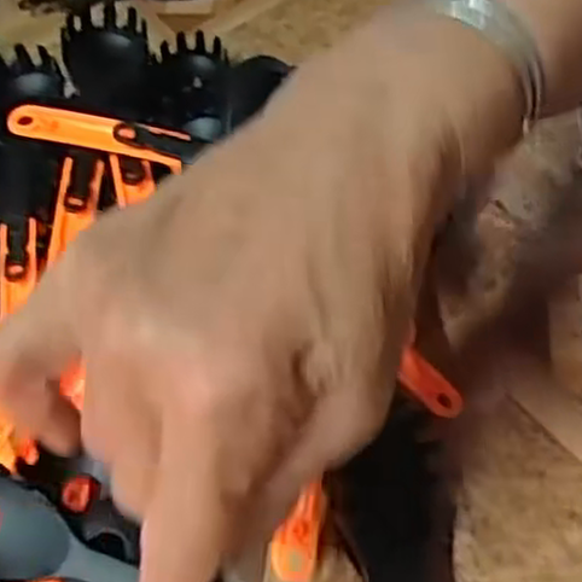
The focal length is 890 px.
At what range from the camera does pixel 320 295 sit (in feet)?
0.659

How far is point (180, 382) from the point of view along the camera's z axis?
19.1cm

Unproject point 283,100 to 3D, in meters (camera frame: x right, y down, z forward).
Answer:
(-0.002, -0.052, 0.239)

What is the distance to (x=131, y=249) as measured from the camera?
0.214 m

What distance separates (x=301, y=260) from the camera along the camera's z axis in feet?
0.656

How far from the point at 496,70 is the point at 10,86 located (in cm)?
27.0

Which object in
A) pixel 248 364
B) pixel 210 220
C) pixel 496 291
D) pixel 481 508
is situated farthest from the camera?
pixel 496 291

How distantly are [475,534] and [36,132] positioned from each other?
23.5 cm

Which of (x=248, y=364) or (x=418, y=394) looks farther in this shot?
(x=418, y=394)

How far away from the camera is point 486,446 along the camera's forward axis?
13.91 inches

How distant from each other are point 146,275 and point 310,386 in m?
0.045

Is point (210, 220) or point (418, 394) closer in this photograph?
point (210, 220)

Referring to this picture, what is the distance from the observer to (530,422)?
0.357 m

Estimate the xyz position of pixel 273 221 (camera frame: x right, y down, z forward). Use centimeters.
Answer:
(-0.4, -1.6, 20.7)

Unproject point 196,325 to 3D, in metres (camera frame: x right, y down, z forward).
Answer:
(-0.020, 0.007, 0.194)

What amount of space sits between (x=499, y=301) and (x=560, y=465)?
0.082 meters

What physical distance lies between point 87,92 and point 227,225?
22.3cm

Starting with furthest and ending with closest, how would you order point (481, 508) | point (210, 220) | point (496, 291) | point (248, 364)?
point (496, 291)
point (481, 508)
point (210, 220)
point (248, 364)

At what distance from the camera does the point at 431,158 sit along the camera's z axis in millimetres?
223

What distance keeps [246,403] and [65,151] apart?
0.685 ft

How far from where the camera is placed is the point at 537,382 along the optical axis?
36.7cm

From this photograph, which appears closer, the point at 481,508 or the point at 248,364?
the point at 248,364

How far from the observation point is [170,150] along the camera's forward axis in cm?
35.5
